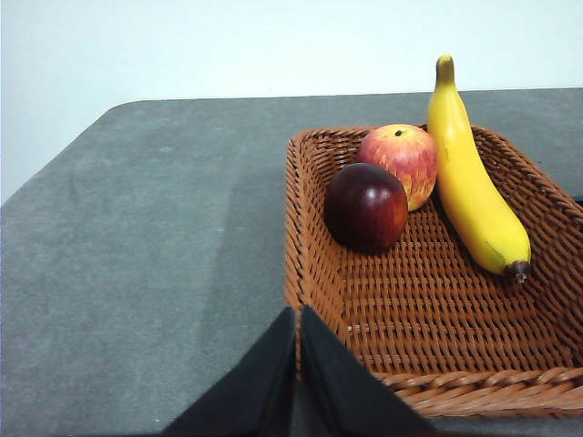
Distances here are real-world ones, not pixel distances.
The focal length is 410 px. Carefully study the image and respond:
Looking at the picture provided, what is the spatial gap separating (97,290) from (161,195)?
14.2 cm

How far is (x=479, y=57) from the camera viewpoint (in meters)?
0.672

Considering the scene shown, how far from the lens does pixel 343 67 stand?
67.7cm

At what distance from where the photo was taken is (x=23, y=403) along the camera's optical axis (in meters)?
0.231

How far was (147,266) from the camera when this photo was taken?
0.331m

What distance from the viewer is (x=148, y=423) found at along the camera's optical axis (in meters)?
0.220

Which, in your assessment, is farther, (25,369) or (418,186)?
(418,186)

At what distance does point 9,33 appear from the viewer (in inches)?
25.00

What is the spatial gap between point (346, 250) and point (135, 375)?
0.168 metres

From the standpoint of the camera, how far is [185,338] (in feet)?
0.880

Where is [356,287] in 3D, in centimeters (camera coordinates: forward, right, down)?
(29.2, 4.1, 4.8)

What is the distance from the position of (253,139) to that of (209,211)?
181 millimetres

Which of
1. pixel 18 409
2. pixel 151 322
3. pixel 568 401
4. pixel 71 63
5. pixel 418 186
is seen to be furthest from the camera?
pixel 71 63

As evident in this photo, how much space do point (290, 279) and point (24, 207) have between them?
1.092 feet

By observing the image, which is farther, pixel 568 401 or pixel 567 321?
pixel 567 321

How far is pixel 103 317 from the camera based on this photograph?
0.285 meters

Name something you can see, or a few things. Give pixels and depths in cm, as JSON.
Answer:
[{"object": "wicker basket", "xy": [419, 319], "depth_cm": 26.6}]

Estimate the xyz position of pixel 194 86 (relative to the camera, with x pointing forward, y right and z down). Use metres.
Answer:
(0.688, -0.172, -0.219)
